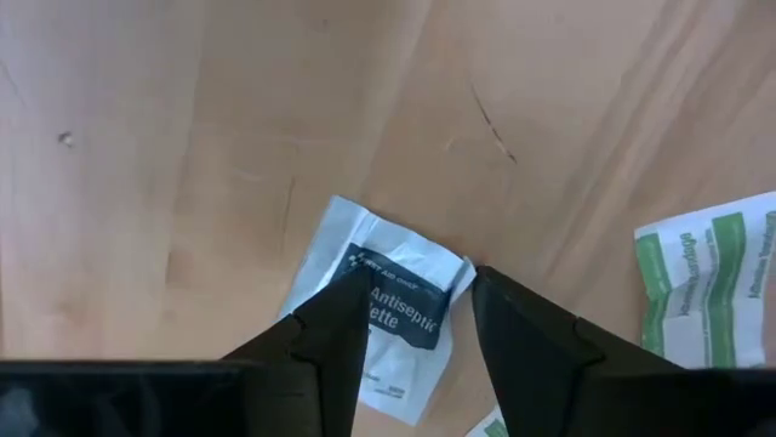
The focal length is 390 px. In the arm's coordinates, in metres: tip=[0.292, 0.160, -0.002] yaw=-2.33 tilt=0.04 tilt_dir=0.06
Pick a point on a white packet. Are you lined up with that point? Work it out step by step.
White packet: pixel (427, 277)
Going straight down, the gripper lands at: (427, 290)
Error right in the picture ~ 0.000 m
Error up in the picture ~ 0.004 m
Picture right, in the arm's axes = (cos(yaw), sin(yaw)) = (cos(-2.33), sin(-2.33)) = (-0.688, -0.725)
Picture up, in the arm's axes = (-sin(yaw), cos(yaw)) = (0.725, -0.688)
Move = error right * picture right + error up * picture up = 0.000 * (-0.688, -0.725) + 0.004 * (0.725, -0.688) = (0.003, -0.003) m
Target = tip + move = (0.292, 0.160) + (0.003, -0.003) = (0.295, 0.157) m
Distance to move = sqrt(0.003**2 + (-0.003)**2) = 0.004 m
Lined up (within 0.02 m)? 0.004 < 0.02, so yes
